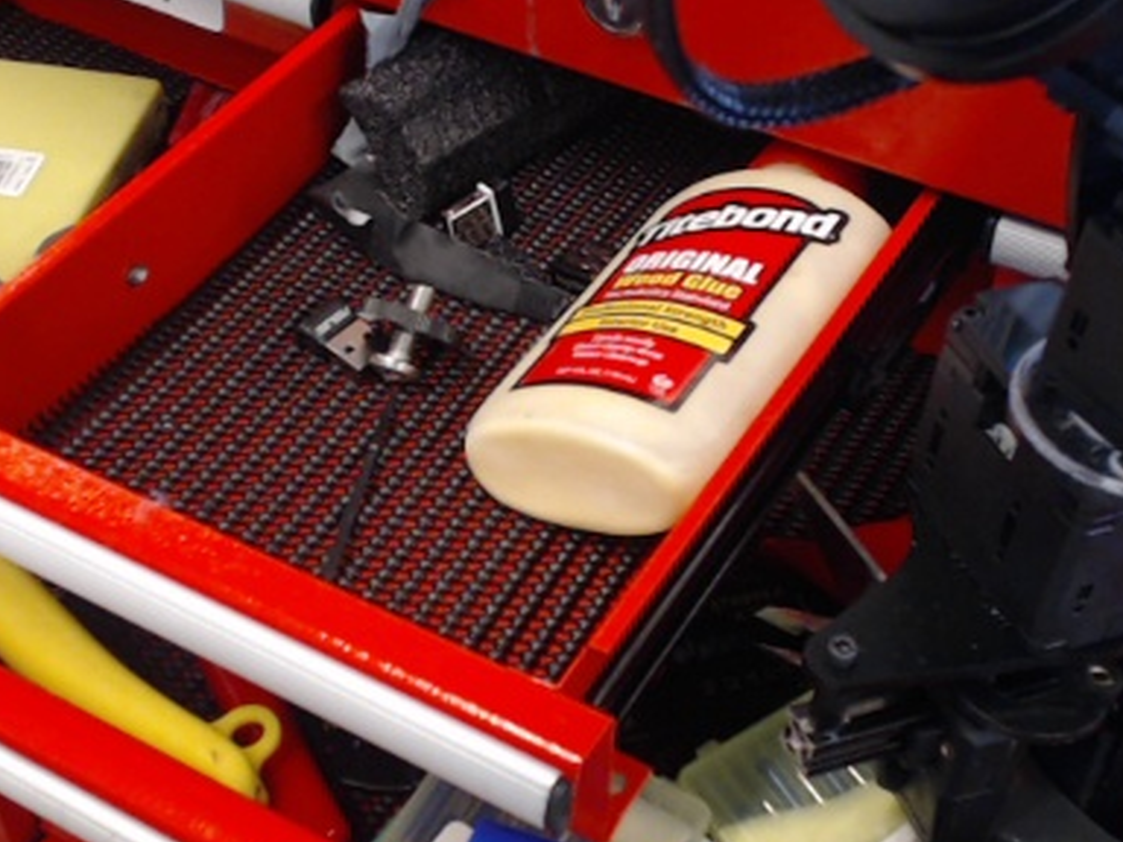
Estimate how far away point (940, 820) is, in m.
0.327
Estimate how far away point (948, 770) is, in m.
0.314
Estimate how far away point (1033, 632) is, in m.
0.300
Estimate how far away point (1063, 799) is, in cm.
35.8
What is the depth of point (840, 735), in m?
0.311
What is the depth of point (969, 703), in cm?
31.3
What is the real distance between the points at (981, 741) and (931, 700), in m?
0.011
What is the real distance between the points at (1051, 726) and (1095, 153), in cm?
13.7
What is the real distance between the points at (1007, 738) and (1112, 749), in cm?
3.6
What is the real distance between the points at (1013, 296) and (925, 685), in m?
0.070
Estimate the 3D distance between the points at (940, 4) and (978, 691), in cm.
16.9
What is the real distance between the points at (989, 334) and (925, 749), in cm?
7.7
